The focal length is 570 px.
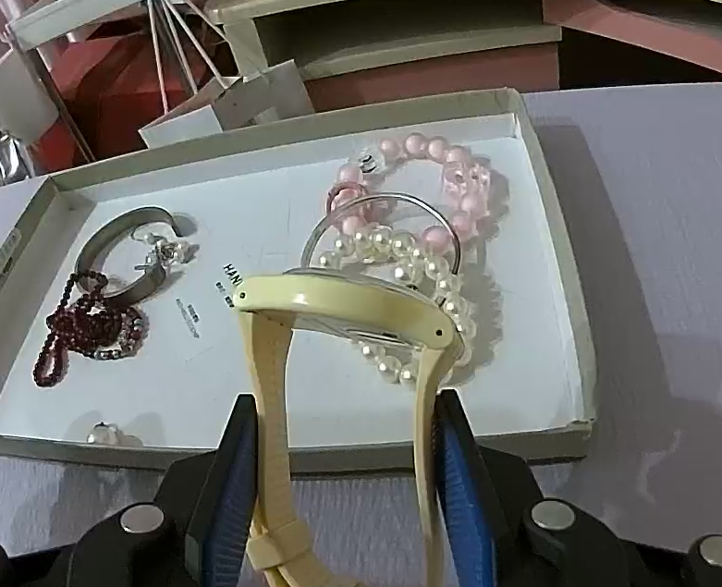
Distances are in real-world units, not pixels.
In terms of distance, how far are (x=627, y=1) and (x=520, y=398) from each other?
0.522 meters

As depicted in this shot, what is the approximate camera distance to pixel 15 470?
0.215 metres

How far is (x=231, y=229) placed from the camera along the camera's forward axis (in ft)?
0.941

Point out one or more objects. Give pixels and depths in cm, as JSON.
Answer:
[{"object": "shallow white box tray", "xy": [563, 258], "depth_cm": 20.3}, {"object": "cream watch", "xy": [350, 369], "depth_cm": 21.5}]

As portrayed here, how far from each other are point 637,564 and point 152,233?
29.0cm

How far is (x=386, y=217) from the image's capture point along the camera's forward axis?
0.258m

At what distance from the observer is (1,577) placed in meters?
0.060

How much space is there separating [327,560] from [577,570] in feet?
0.395

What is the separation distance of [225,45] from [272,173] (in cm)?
40.5

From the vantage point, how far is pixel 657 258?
21.5cm

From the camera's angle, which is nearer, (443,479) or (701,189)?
(443,479)

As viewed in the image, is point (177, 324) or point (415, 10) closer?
point (177, 324)

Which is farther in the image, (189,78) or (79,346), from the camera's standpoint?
(189,78)

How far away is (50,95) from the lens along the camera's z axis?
60.3 centimetres

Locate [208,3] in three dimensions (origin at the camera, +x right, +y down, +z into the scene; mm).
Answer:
(-177, -336, 586)

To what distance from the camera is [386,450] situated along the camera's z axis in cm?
16.4

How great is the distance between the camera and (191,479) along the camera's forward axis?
88 mm

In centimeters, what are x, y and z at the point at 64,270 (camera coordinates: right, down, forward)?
(-17.3, -1.2, 30.2)
